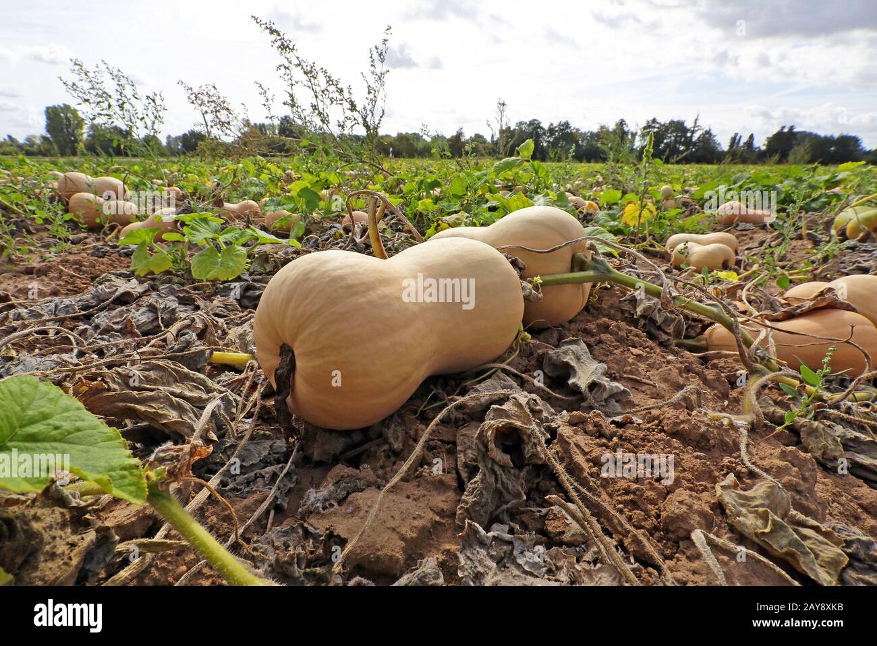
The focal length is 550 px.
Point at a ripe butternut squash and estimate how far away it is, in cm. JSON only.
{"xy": [386, 321], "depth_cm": 40.6}
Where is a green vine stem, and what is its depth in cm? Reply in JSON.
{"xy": [651, 288], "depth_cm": 58.0}
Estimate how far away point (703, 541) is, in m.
0.341
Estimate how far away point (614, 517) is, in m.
0.358
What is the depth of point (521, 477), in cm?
38.5
